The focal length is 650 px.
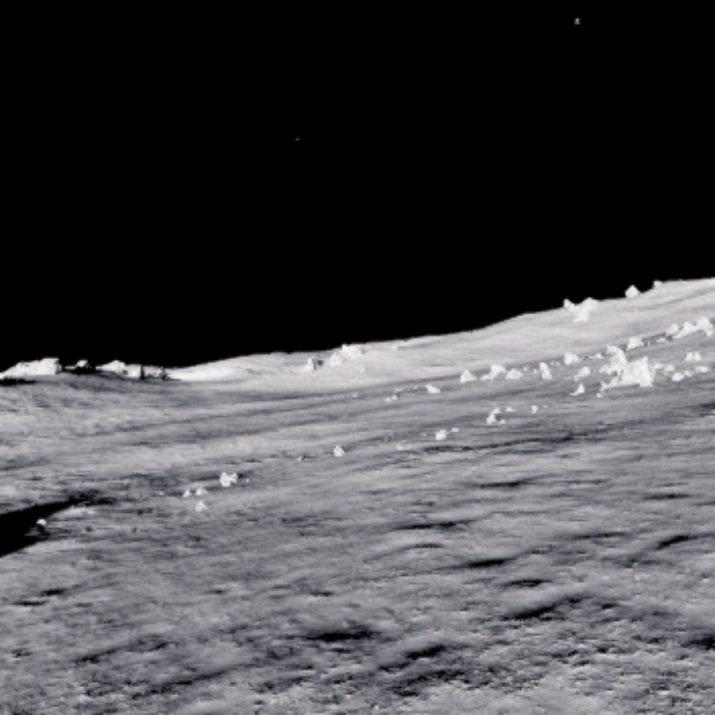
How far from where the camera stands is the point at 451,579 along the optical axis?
9.68 meters

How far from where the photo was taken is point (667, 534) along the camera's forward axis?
953cm

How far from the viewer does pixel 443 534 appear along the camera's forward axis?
39.9 ft

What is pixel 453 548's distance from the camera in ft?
36.5

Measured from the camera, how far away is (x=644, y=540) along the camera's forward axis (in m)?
9.48

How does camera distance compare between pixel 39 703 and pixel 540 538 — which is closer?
pixel 39 703

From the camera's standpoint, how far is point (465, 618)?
819cm

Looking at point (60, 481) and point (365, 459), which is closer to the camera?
point (365, 459)

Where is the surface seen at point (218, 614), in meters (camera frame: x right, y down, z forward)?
(-1.86, 3.60, 10.51)

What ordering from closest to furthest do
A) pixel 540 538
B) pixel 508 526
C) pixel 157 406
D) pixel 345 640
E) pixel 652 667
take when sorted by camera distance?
1. pixel 652 667
2. pixel 345 640
3. pixel 540 538
4. pixel 508 526
5. pixel 157 406

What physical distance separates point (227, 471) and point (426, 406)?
57.9ft

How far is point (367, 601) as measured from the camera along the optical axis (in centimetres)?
953

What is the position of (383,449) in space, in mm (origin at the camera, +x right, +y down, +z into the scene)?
(1227, 3378, 25896)

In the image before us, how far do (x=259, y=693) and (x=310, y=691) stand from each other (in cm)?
58

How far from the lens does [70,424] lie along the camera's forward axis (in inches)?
2653

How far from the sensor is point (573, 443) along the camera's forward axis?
19.4 m

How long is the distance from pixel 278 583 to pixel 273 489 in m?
10.4

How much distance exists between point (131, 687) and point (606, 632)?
535cm

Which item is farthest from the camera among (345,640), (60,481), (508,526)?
(60,481)

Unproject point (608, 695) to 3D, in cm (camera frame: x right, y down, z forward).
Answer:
(220, 288, 583)

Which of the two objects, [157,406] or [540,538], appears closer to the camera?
[540,538]

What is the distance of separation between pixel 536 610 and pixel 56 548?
14.3 m

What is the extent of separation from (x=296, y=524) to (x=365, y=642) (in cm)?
767
